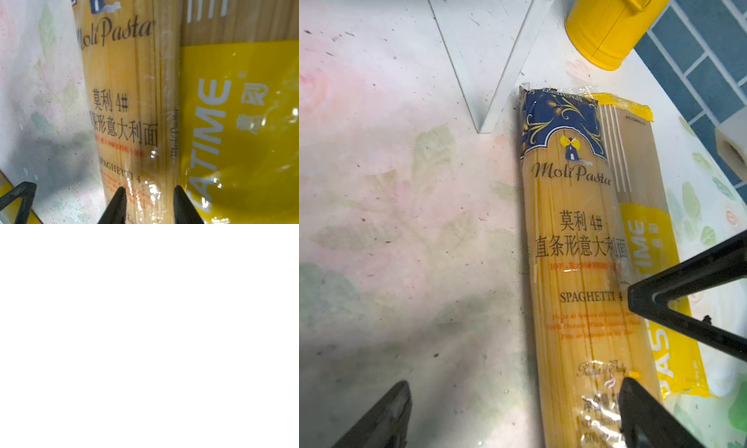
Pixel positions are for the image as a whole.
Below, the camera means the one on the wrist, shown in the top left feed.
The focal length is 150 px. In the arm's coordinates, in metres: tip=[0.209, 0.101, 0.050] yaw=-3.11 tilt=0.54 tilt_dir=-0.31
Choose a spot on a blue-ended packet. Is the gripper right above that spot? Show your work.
Blue-ended packet: at (134, 109)
Where the gripper would land: (147, 191)
Error right in the picture ~ -0.009 m
Error up in the picture ~ 0.051 m
Picture right, in the arm's axes = (cos(yaw), sin(yaw)) = (cos(-3.11), sin(-3.11)) = (-1.000, -0.032)
Picture up, in the arm's axes = (-sin(yaw), cos(yaw)) = (0.032, -1.000)
Move = error right * picture right + error up * picture up = -0.009 * (-1.000, -0.032) + 0.051 * (0.032, -1.000) = (0.011, -0.051) m
Goal = tip + move = (0.209, 0.101) + (0.011, -0.051) = (0.220, 0.050) m
Length of the move = sqrt(0.011**2 + (-0.051)**2) = 0.052 m
Lined up (within 0.02 m)? 0.052 >= 0.02, so no
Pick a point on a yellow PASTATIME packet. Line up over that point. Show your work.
Yellow PASTATIME packet: at (261, 121)
Where the gripper would land: (147, 191)
Error right in the picture ~ 0.053 m
Error up in the picture ~ 0.051 m
Picture right, in the arm's axes = (cos(yaw), sin(yaw)) = (cos(-3.11), sin(-3.11)) = (-1.000, -0.032)
Picture up, in the arm's axes = (-sin(yaw), cos(yaw)) = (0.032, -1.000)
Move = error right * picture right + error up * picture up = 0.053 * (-1.000, -0.032) + 0.051 * (0.032, -1.000) = (-0.051, -0.053) m
Goal = tip + move = (0.209, 0.101) + (-0.051, -0.053) = (0.158, 0.048) m
Length of the move = sqrt((-0.051)**2 + (-0.053)**2) = 0.074 m
Already lined up (within 0.02 m)? 0.074 >= 0.02, so no
